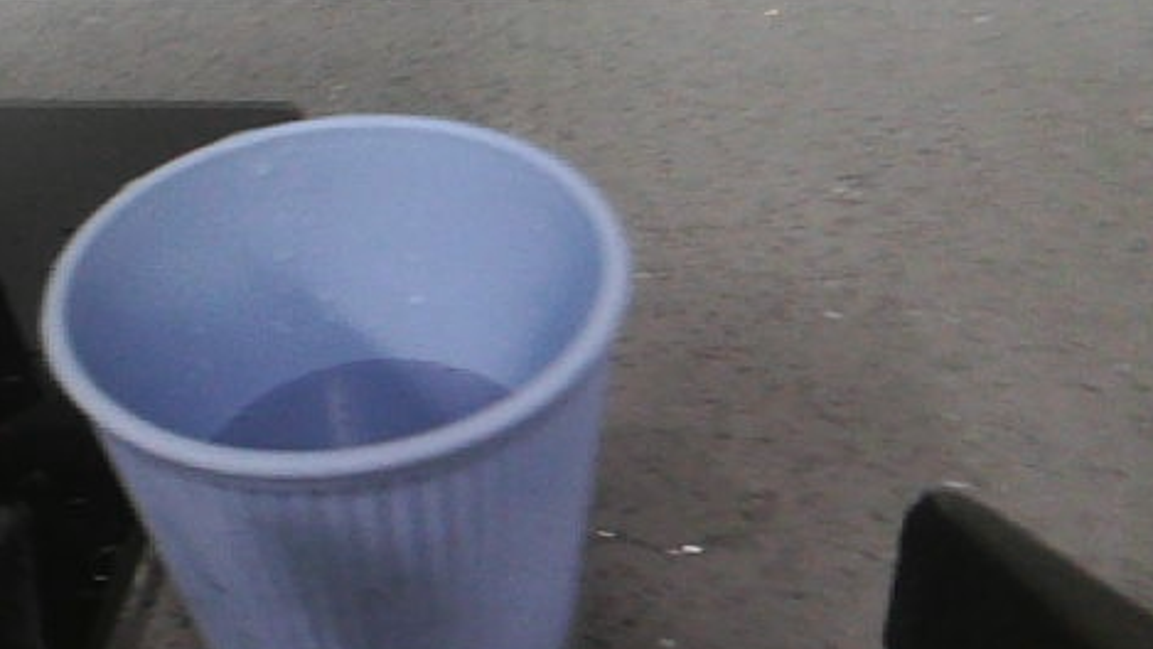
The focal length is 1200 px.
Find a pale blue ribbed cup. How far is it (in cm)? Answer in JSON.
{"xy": [379, 591], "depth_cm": 16.0}
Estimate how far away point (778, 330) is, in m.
0.32
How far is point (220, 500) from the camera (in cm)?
14.9
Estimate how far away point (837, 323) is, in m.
0.32
